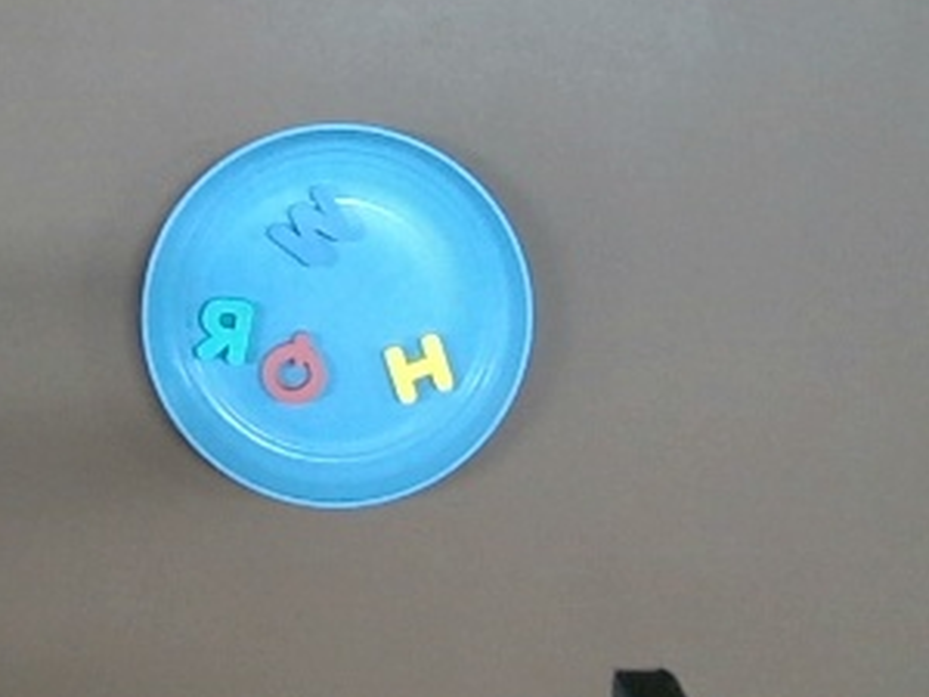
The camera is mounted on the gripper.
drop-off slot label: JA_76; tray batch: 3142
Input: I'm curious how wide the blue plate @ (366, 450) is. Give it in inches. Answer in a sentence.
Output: For the blue plate @ (366, 450), the width is 8 inches.
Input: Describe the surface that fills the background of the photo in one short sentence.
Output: It is a plain, flat, greyish-brown surface.
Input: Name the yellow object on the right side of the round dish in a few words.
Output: A yellow letter H
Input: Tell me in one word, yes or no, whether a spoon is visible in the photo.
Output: No
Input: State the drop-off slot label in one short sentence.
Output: The drop-off slot label is JA_76.
